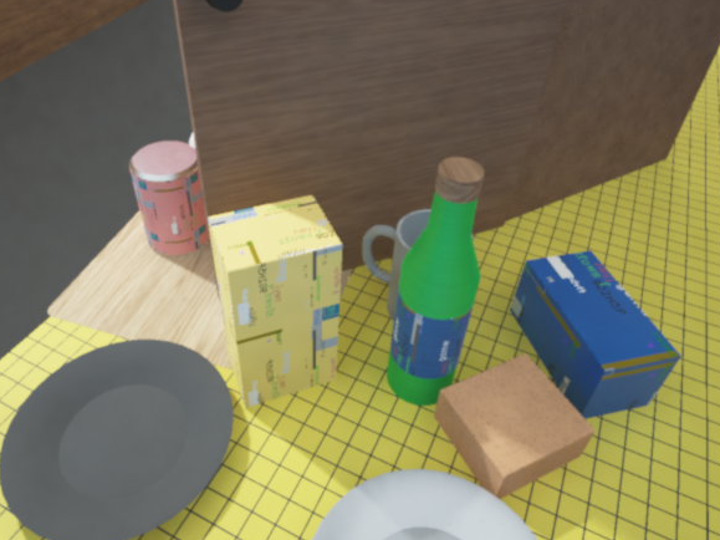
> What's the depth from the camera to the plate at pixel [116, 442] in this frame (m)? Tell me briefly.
0.473 m from the camera.
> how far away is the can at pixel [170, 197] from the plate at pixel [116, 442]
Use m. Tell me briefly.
I'd say 0.240 m.
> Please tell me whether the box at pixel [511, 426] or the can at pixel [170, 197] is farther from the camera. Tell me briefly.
Farther: the can
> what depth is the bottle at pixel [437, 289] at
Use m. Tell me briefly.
Close to 0.423 m.
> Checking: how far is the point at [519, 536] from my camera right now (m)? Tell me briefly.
0.434 m or so.
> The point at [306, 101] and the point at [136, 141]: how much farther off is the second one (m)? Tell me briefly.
Just about 2.004 m.
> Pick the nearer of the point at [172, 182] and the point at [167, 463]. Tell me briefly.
The point at [167, 463] sits closer.
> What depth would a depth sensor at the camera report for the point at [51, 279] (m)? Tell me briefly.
Estimated at 1.852 m.
